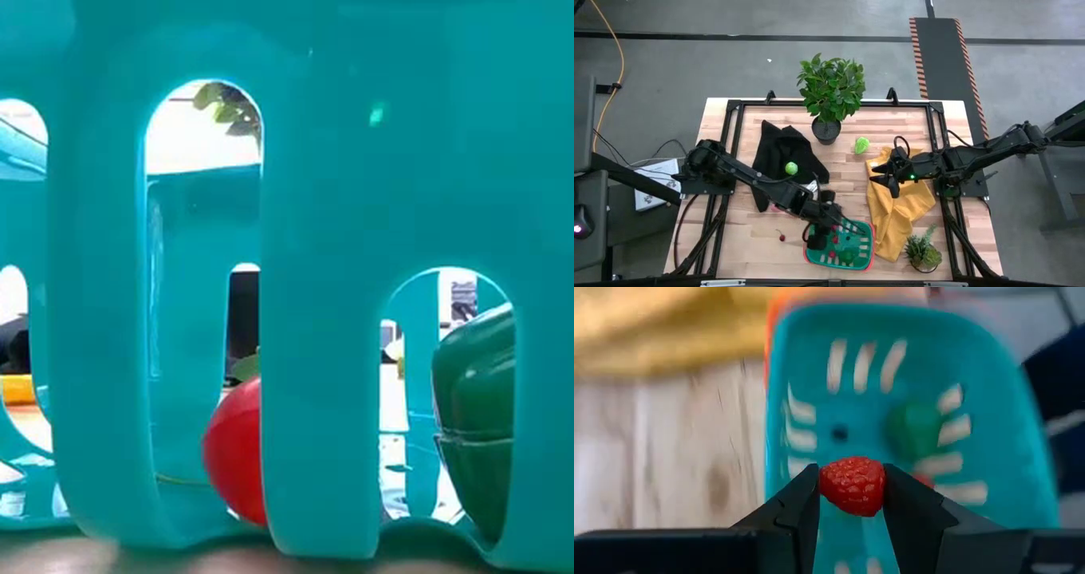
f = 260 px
Relative to the fingertips, the closer of the strawberry @ <852, 484> and the tupperware @ <910, 406> is the strawberry.
